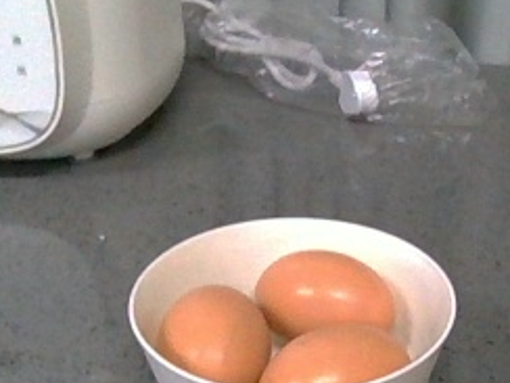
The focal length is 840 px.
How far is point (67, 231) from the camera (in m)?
0.446
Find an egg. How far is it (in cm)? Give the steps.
Location: (335, 356)
Edge pixels: (265, 370), (400, 343)
Apparent size = sqrt((400 - 265)^2 + (370 - 343)^2) = 138 px
True size: about 4.8 cm
Distance from the camera = focal length * true size / apparent size = 840 * 4.8 / 138 = 29.2 cm
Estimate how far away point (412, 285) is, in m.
0.329
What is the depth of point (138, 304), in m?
0.301
